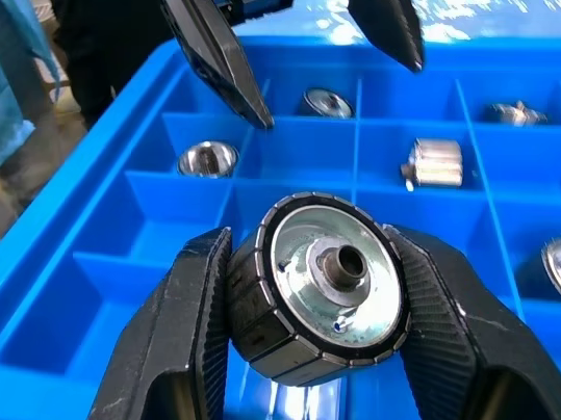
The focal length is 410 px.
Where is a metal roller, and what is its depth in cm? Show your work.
Pixel: (319, 309)
Endpoints: (297, 194), (330, 380)
Size in pixels = sqrt((330 - 297)**2 + (380 - 194)**2) = 189 px
Real size ~ 3.7 cm
Distance from the camera = focal length * real size / size in pixels = 410 * 3.7 / 189 = 8.0 cm
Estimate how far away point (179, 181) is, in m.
0.188
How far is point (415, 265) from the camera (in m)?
0.080
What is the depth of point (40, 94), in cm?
81.6
